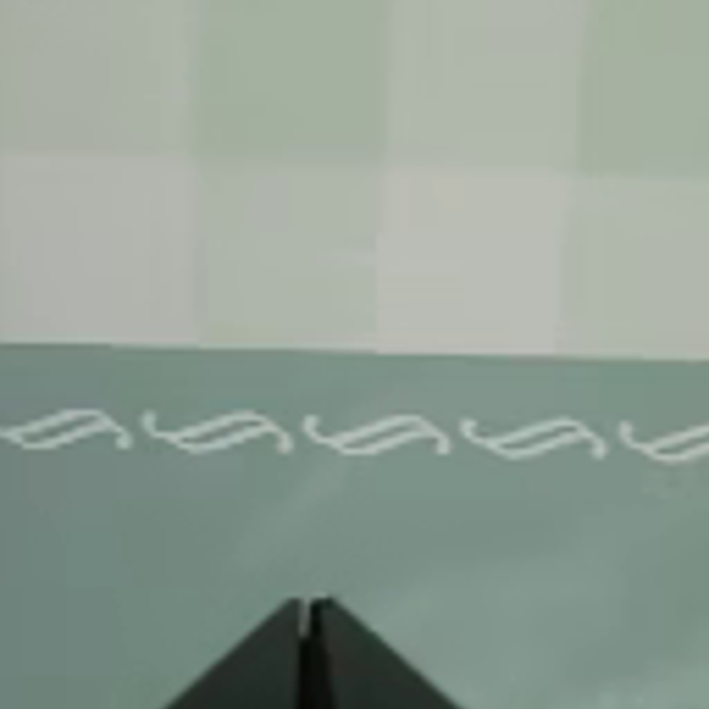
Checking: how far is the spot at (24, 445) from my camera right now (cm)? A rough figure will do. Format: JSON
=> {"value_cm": 29}
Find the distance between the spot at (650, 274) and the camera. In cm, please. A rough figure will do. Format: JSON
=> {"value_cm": 30}
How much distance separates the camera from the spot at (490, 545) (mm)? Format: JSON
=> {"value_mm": 309}
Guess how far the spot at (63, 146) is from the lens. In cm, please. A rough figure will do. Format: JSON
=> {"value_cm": 27}
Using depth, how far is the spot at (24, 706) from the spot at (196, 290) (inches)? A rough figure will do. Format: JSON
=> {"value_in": 4}
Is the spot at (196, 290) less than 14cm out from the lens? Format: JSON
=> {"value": false}
